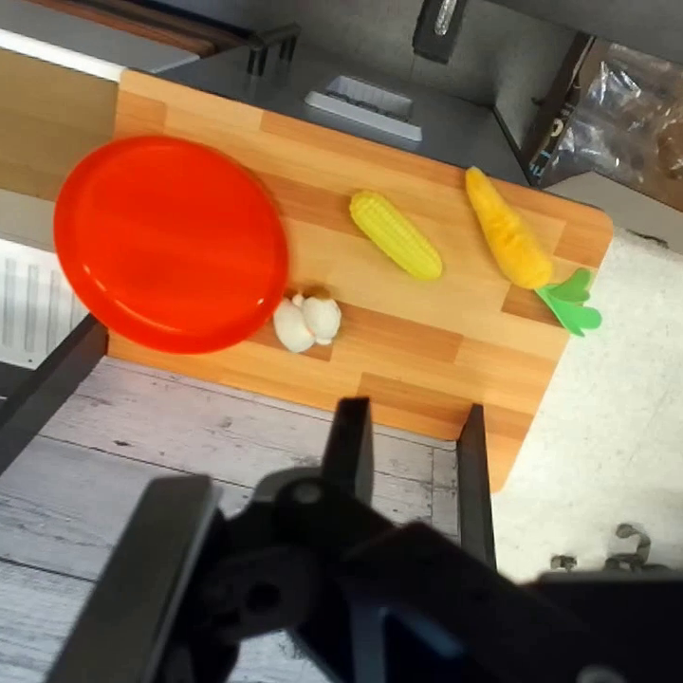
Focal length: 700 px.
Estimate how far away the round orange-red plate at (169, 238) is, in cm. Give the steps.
Real size ≈ 17.8 cm
Edges: (55, 244), (286, 244)
Apparent size = 286 − 55 = 231 px
Distance from the camera = focal length × real size / apparent size = 700 × 17.8 / 231 = 53.9 cm
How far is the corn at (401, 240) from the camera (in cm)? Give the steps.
Real size ≈ 9.1 cm
Edges: (354, 195), (439, 277)
Apparent size = √((439 − 354)² + (277 − 195)²) = 118 px
Distance from the camera = focal length × real size / apparent size = 700 × 9.1 / 118 = 54.0 cm
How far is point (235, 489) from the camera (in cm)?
50.8
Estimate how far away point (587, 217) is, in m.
0.56
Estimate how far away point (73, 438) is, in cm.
50.3
